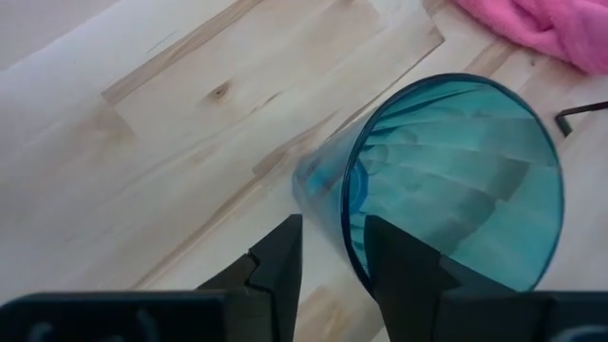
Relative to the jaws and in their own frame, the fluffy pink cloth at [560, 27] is 234mm right, 88mm up and 229mm forward.
